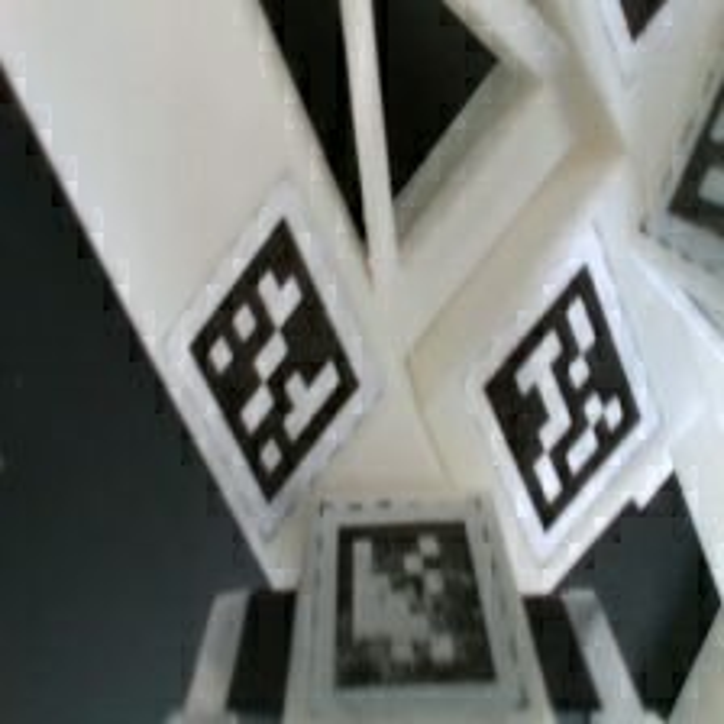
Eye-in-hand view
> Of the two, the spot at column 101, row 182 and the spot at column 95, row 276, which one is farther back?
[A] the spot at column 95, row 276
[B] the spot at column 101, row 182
A
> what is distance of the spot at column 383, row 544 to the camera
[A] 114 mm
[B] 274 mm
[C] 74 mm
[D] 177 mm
C
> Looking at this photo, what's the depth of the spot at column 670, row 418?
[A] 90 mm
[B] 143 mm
A
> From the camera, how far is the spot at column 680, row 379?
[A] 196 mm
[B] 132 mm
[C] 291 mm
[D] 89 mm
D
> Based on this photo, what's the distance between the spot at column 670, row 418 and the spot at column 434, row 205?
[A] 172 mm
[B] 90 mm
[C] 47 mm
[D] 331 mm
C
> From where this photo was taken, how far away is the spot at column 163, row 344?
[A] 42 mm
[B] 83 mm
B
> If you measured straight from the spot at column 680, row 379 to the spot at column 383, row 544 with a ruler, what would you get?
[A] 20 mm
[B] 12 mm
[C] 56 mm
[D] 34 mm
C
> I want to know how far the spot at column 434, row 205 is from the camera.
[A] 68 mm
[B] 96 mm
B
